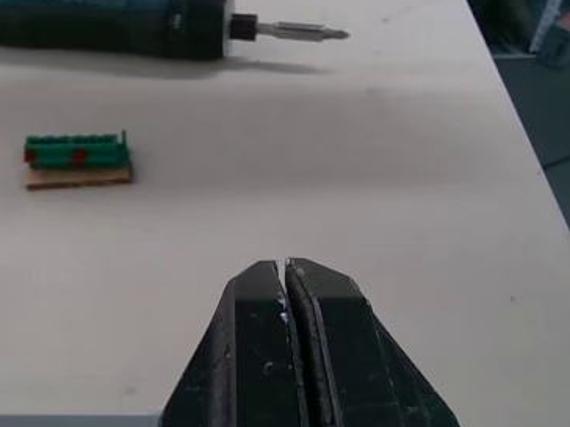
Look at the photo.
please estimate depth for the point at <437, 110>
Maybe 34.6 cm.

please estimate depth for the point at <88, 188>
Maybe 28.0 cm.

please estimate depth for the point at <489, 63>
Maybe 38.4 cm.

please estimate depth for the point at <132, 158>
Maybe 29.7 cm.

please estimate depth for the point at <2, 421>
Maybe 14.8 cm.

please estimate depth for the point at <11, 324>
Maybe 22.9 cm.

